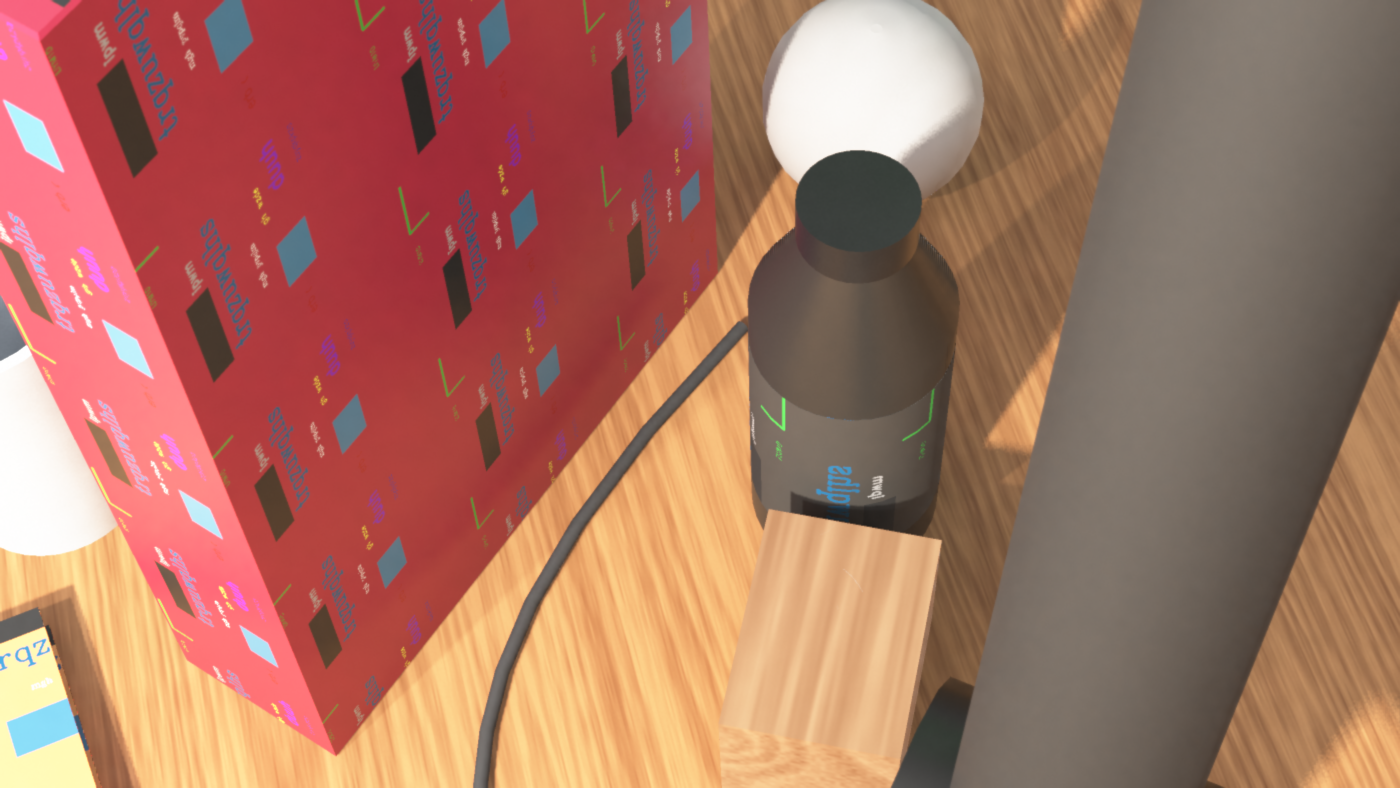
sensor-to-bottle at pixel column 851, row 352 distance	56.4 centimeters
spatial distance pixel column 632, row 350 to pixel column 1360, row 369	36.9 centimeters
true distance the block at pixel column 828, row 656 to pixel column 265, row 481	15.6 centimeters
